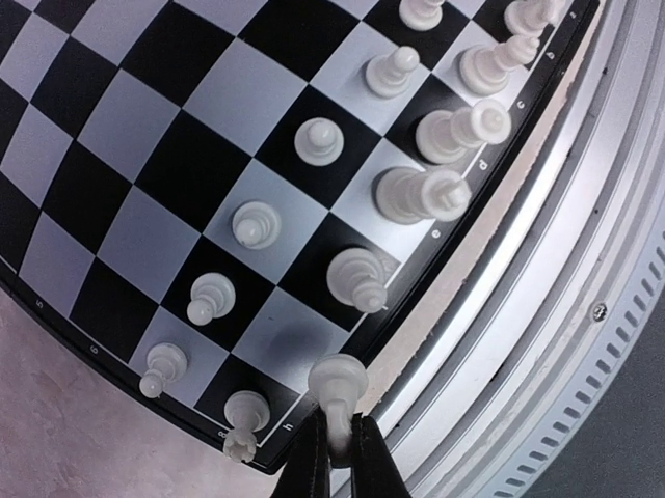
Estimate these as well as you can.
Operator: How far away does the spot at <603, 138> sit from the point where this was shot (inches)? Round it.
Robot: About 6 inches from the camera.
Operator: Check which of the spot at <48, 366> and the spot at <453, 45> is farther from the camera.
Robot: Farther: the spot at <48, 366>
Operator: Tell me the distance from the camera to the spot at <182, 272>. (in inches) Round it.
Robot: The spot at <182, 272> sits about 5 inches away.
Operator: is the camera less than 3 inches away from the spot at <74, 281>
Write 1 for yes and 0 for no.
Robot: 0
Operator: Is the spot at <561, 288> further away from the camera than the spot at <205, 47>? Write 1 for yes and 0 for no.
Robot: 1
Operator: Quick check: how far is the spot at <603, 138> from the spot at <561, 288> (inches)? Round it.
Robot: My estimate is 3 inches.
